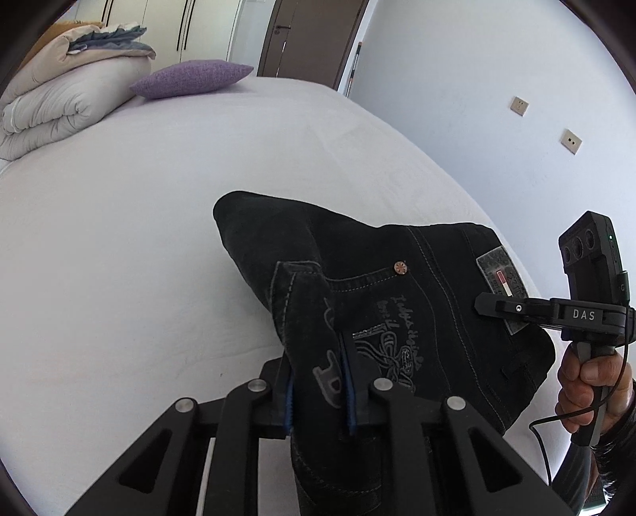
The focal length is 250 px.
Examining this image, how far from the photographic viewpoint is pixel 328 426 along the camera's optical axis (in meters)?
0.073

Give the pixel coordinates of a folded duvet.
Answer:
(59,106)

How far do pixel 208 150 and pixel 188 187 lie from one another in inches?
4.49

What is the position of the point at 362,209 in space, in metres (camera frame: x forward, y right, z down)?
(0.314, 0.062, -0.088)

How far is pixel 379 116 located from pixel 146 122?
1898 mm

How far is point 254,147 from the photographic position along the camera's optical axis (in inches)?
14.35

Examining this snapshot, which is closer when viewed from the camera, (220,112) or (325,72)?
(220,112)

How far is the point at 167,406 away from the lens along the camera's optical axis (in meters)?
0.131

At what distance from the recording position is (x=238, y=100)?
0.538 m

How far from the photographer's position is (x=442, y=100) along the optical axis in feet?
3.567

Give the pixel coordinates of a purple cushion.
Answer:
(190,77)

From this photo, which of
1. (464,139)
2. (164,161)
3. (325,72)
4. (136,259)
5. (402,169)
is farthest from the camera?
(325,72)

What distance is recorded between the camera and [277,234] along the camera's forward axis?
11.8 cm

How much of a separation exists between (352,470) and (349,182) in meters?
0.357

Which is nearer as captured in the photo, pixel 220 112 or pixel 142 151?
pixel 142 151

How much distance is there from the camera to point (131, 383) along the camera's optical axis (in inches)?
5.11

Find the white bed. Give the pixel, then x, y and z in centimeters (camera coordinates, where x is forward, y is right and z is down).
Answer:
(139, 237), at (20.6, -19.0, -4.0)

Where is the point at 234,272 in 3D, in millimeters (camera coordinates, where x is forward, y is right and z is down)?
(214, -75, -3)

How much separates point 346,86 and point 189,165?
2.563 meters

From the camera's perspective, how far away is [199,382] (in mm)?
150
